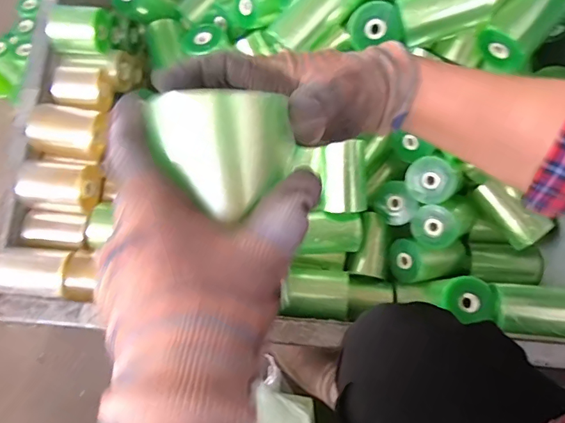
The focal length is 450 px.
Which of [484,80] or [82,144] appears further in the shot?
[82,144]

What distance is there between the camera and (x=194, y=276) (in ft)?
0.563

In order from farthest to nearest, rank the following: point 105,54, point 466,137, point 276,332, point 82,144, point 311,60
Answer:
point 105,54, point 82,144, point 276,332, point 466,137, point 311,60

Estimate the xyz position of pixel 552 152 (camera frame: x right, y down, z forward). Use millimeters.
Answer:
(175, -38, 297)

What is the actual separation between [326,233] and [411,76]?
41.2 centimetres

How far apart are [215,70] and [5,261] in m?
0.455

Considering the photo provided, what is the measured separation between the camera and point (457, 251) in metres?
0.737

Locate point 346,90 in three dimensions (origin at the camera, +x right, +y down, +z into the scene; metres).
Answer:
(0.038, -0.071, 0.267)

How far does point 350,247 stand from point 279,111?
0.496m

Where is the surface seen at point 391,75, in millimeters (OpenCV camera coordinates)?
(69, -86, 288)

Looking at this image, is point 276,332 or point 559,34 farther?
point 559,34

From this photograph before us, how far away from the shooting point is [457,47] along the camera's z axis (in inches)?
25.53

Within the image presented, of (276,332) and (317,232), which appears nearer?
(276,332)

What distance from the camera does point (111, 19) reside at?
690 millimetres

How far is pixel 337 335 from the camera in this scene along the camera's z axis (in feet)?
1.856

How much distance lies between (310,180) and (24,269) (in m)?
0.509

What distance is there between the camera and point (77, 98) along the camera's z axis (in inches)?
25.56

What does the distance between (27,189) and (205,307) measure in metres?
0.542

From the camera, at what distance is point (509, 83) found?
0.303 meters

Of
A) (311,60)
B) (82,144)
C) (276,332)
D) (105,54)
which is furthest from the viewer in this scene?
(105,54)

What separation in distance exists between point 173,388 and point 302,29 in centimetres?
56.7

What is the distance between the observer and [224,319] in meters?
0.169

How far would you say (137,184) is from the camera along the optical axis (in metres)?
0.183
